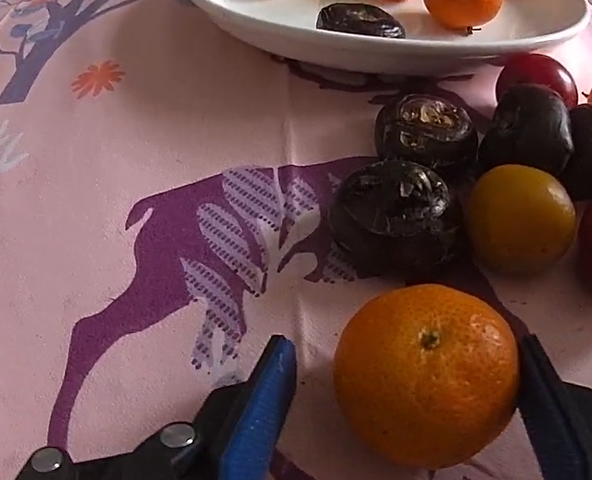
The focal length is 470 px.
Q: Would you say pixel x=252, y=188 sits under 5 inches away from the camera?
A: No
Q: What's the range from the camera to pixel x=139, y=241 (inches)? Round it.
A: 7 inches
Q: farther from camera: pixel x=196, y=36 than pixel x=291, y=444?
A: Yes
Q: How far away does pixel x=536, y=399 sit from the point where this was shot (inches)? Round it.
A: 3 inches
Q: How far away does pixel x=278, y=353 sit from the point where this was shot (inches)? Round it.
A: 4 inches
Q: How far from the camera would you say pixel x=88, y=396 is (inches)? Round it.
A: 5 inches
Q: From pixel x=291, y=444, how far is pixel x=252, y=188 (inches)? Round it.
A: 4 inches
